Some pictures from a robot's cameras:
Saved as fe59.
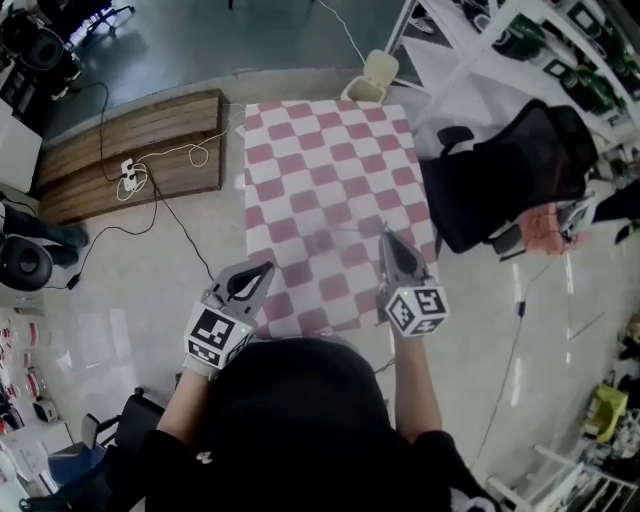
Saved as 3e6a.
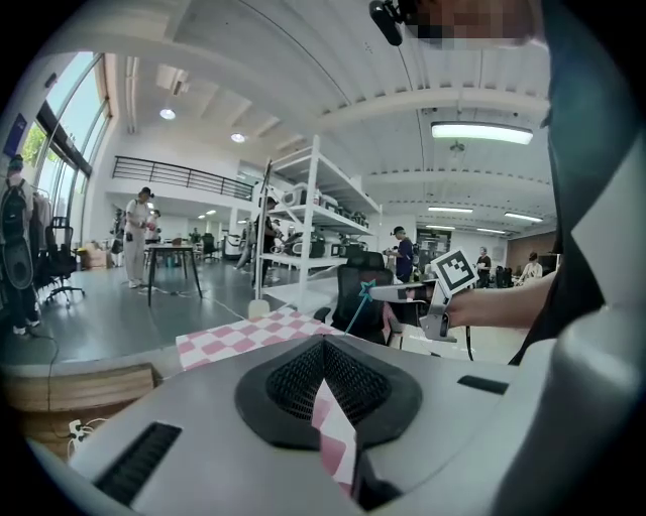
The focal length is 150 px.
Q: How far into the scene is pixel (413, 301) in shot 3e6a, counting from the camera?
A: 24.4 cm from the camera.
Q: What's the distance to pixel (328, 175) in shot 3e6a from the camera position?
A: About 136.1 cm.
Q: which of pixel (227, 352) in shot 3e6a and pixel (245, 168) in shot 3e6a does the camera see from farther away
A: That's pixel (245, 168) in shot 3e6a.
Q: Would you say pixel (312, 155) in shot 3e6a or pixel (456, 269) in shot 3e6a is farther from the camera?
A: That's pixel (312, 155) in shot 3e6a.
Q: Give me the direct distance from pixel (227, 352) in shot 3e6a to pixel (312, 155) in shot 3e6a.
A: That's roughly 128.0 cm.
